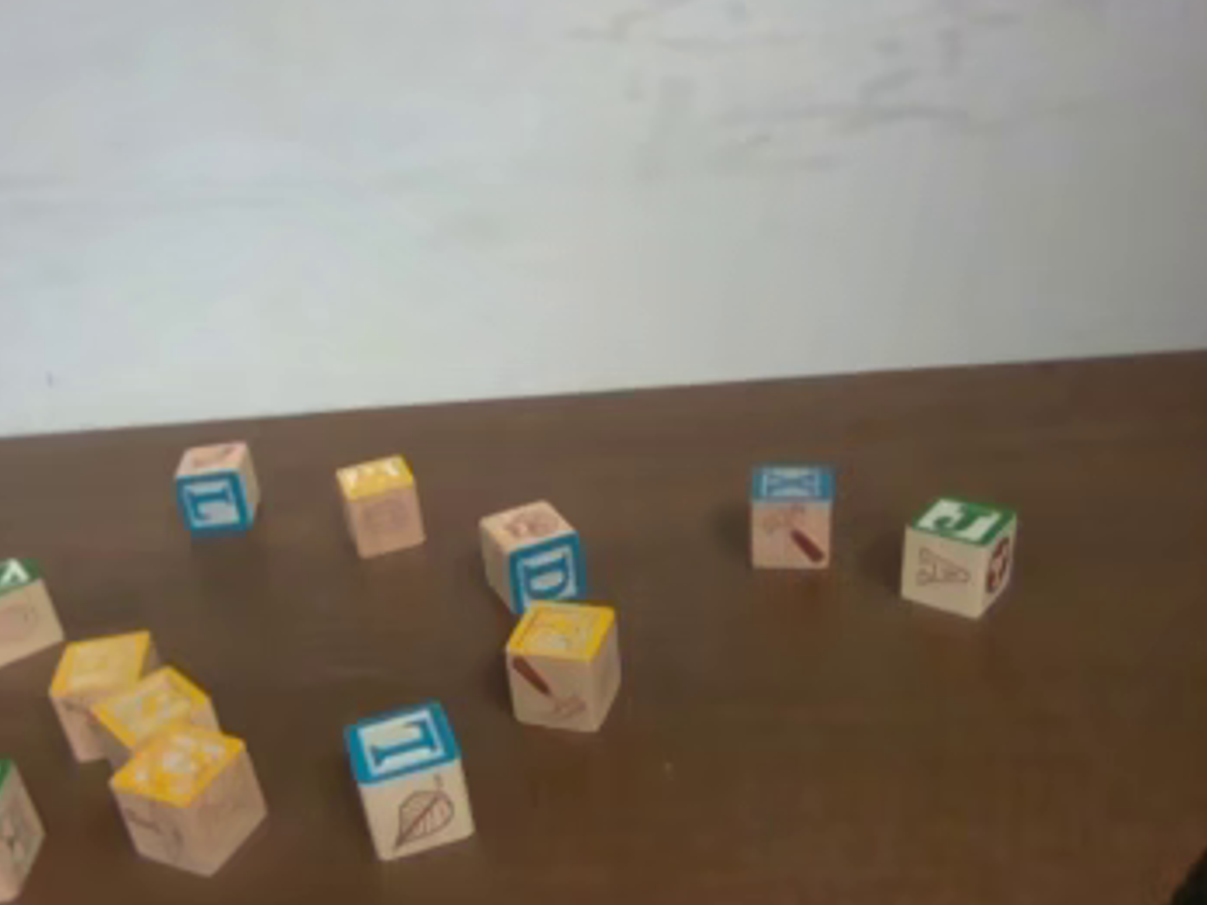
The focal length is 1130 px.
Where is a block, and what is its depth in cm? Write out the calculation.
Pixel: (192, 799)
Edges: (142, 748), (237, 844)
Apparent size = √((237 - 142)² + (844 - 748)²) = 135 px
True size ≈ 4.1 cm
Depth = focal length × true size / apparent size = 1130 × 4.1 / 135 = 34.3 cm
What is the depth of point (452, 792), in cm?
33.7
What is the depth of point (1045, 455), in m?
0.514
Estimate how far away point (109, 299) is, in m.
0.635
